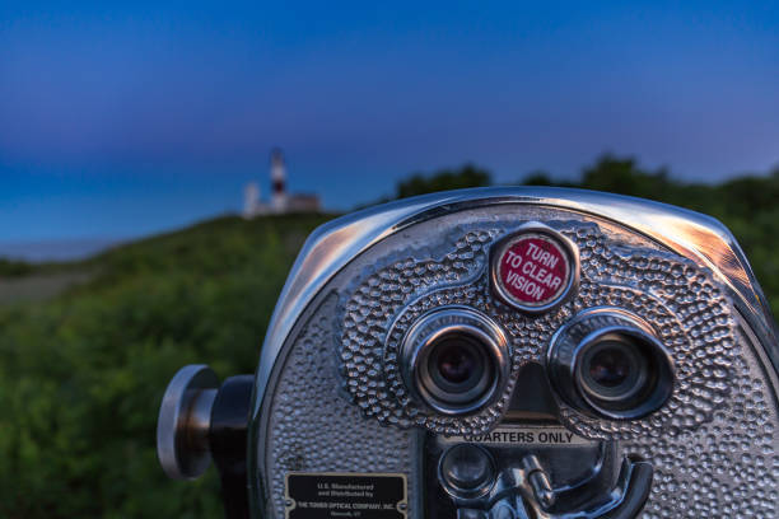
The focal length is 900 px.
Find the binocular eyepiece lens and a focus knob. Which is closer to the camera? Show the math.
Binocular eyepiece lens: at (610, 365), depth ~ 38.4 cm
Focus knob: at (186, 422), depth ~ 44.8 cm
Compare the depths: 38.4 < 44.8
Closer to the camera: binocular eyepiece lens
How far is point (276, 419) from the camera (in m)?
0.410
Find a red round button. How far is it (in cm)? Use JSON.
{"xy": [532, 270], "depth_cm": 37.6}
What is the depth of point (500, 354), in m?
0.372
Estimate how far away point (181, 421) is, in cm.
44.5
